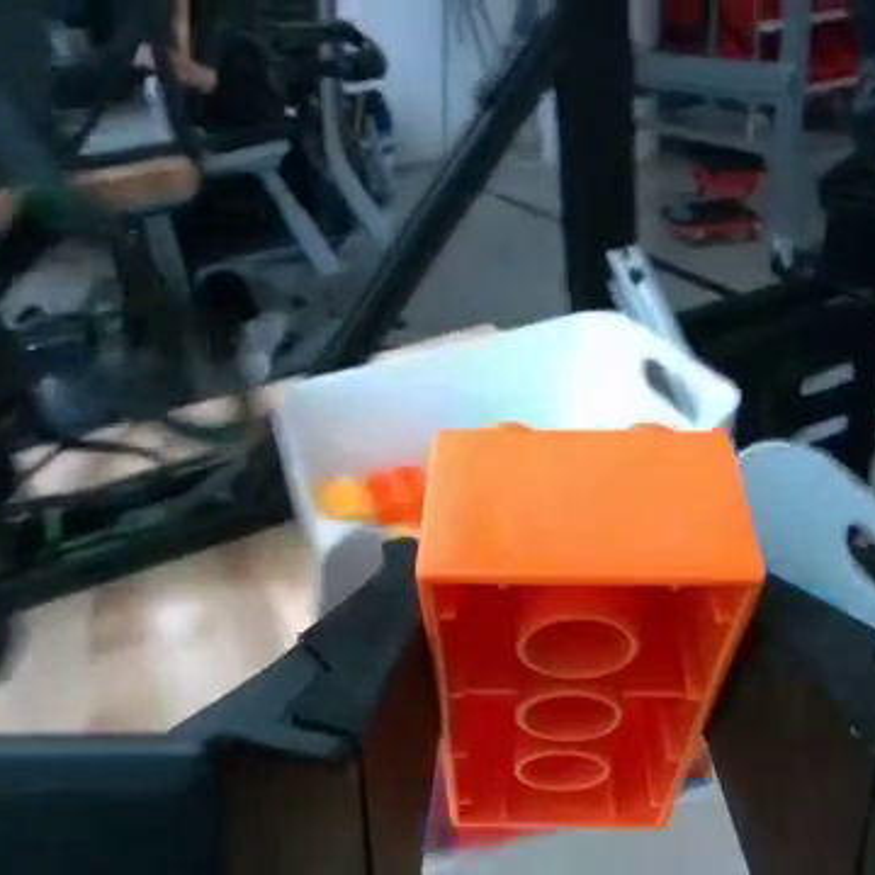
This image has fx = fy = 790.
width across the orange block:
3.2 centimetres
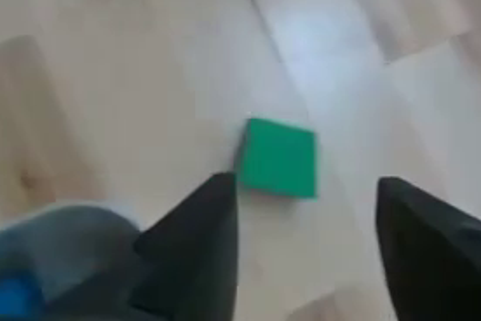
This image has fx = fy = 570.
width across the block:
3.4 centimetres
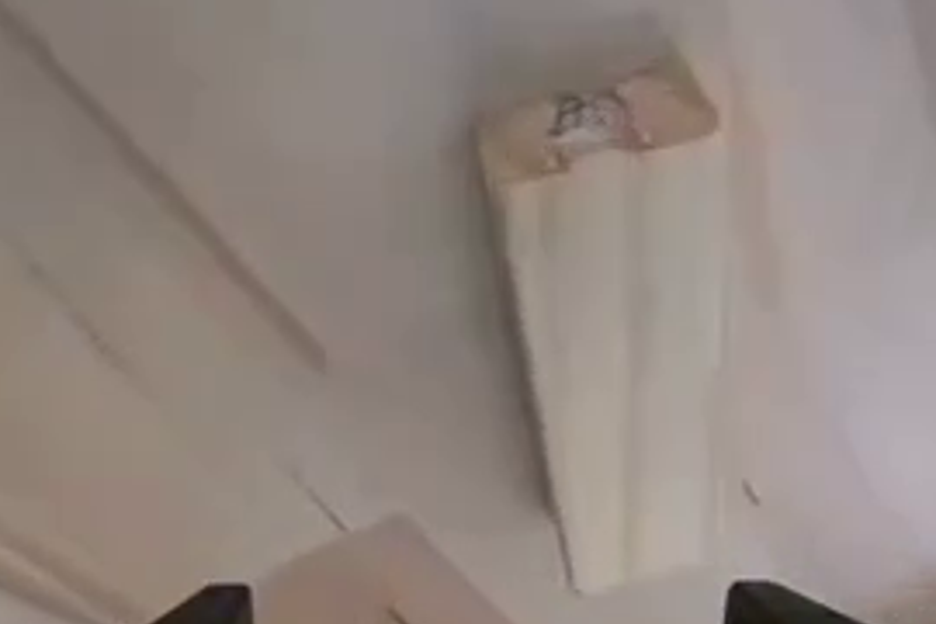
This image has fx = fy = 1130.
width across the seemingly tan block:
2.5 centimetres
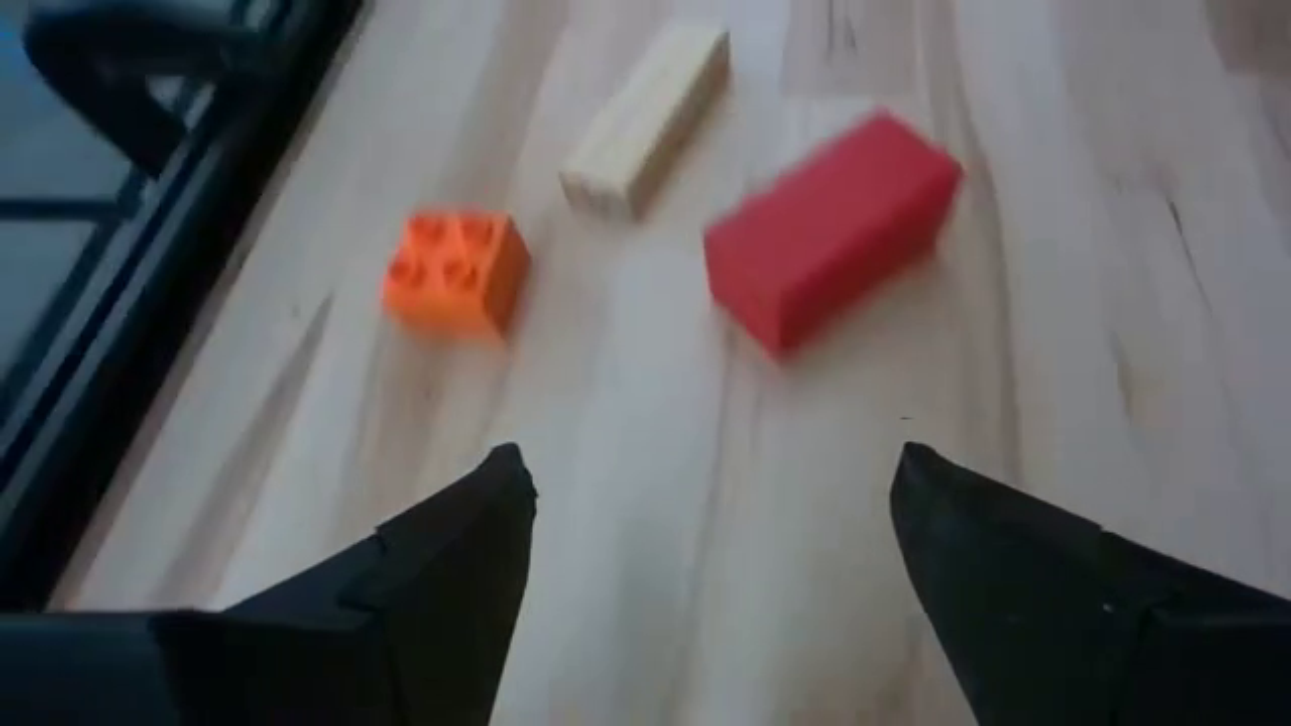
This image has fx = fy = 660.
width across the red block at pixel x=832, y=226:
3.8 centimetres
